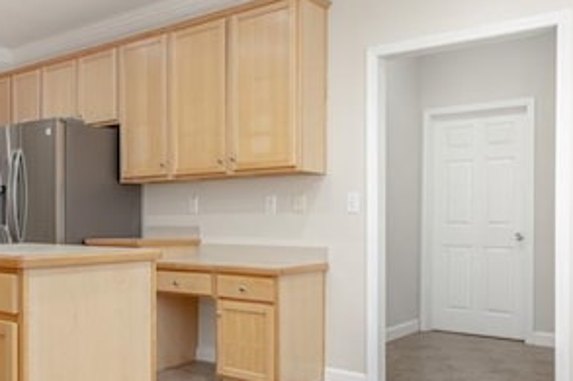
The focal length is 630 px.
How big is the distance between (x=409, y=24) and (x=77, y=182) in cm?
251

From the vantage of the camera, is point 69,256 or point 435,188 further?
point 435,188

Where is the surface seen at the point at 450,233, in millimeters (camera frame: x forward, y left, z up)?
(6140, -1519, -420)

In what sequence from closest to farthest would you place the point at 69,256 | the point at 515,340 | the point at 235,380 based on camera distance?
1. the point at 69,256
2. the point at 235,380
3. the point at 515,340

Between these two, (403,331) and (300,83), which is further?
(403,331)

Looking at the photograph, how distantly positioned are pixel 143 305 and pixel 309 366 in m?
1.74

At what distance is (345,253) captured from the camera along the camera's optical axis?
3.99 metres

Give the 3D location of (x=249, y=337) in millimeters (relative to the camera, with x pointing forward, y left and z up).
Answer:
(3661, 229, -872)

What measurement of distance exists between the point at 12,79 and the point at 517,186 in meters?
4.57

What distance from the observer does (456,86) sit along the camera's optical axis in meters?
6.03

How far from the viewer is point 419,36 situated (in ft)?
12.5

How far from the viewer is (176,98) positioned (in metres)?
4.34

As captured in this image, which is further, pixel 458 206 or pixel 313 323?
pixel 458 206

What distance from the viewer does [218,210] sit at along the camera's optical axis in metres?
4.58

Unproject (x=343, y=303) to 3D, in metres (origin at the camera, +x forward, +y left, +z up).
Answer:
(3.97, -0.34, -0.72)

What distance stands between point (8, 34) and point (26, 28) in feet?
0.86

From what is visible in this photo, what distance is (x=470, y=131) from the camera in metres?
6.03

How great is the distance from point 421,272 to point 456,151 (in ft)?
3.89

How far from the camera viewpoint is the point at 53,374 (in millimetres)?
2021

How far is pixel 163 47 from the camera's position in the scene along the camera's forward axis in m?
4.45

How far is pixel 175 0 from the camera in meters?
4.77

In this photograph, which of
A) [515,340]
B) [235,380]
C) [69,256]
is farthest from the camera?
[515,340]

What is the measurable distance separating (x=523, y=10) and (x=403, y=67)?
244 centimetres
